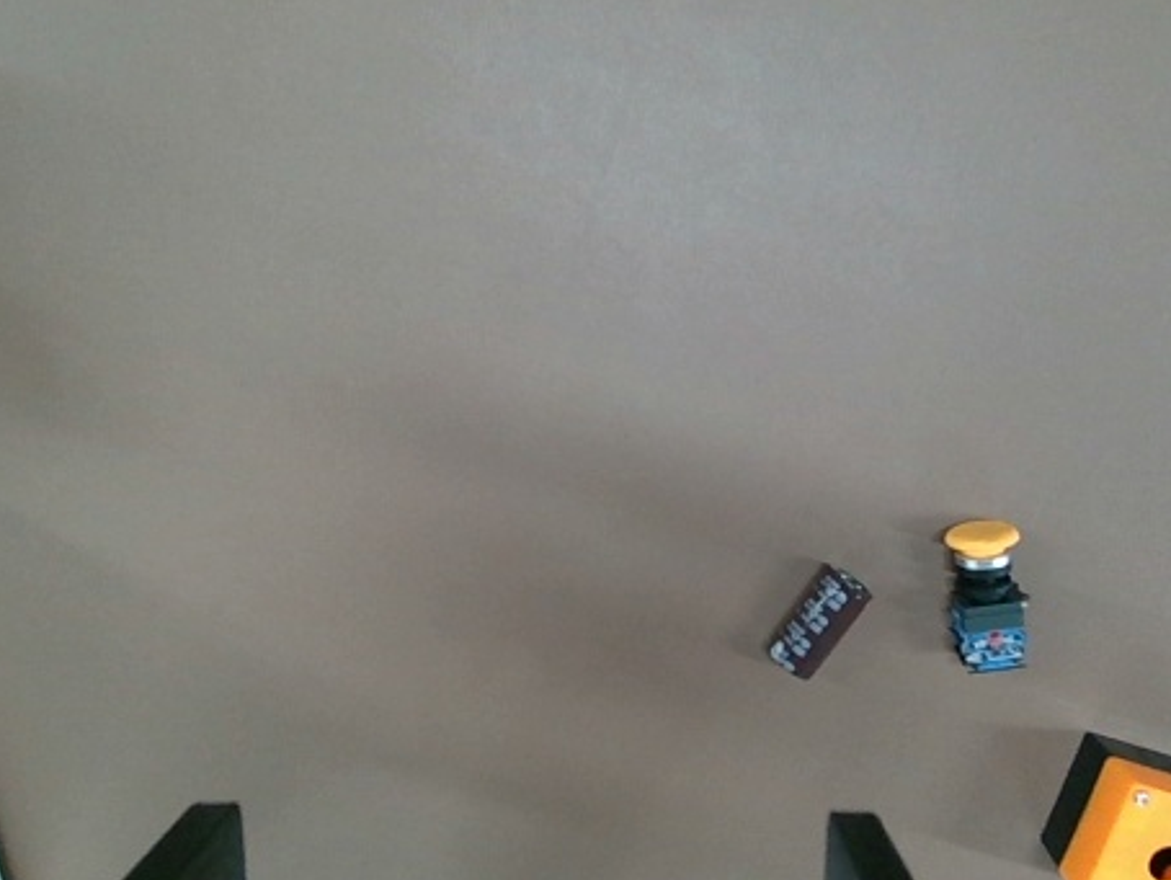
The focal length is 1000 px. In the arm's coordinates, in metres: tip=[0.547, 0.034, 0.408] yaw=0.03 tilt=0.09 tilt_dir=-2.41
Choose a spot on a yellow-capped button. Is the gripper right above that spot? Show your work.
Yellow-capped button: pixel (978, 540)
Spot straight below the gripper: (630, 455)
Offset right in the image ~ 0.188 m
Offset up in the image ~ -0.045 m
Image right, in the arm's axes = (cos(yaw), sin(yaw)) = (cos(0.03), sin(0.03)) = (1.000, 0.030)
Image up, in the arm's axes = (-sin(yaw), cos(yaw)) = (-0.030, 1.000)
Move = offset right * image right + offset up * image up = 0.188 * (1.000, 0.030) + (-0.045) * (-0.030, 1.000) = (0.189, -0.039) m
Goal = tip + move = (0.547, 0.034) + (0.189, -0.039) = (0.736, -0.005) m
Distance to move = sqrt(0.189**2 + (-0.039)**2) = 0.193 m
Lined up (within 0.02 m)? 0.193 >= 0.02, so no
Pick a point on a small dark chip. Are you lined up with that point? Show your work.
Small dark chip: pixel (829, 605)
Spot straight below the gripper: (630, 455)
Offset right in the image ~ 0.109 m
Offset up in the image ~ -0.081 m
Image right, in the arm's axes = (cos(yaw), sin(yaw)) = (cos(0.03), sin(0.03)) = (1.000, 0.030)
Image up, in the arm's axes = (-sin(yaw), cos(yaw)) = (-0.030, 1.000)
Move = offset right * image right + offset up * image up = 0.109 * (1.000, 0.030) + (-0.081) * (-0.030, 1.000) = (0.111, -0.078) m
Goal = tip + move = (0.547, 0.034) + (0.111, -0.078) = (0.658, -0.044) m
Distance to move = sqrt(0.111**2 + (-0.078)**2) = 0.136 m
Lined up (within 0.02 m)? 0.136 >= 0.02, so no
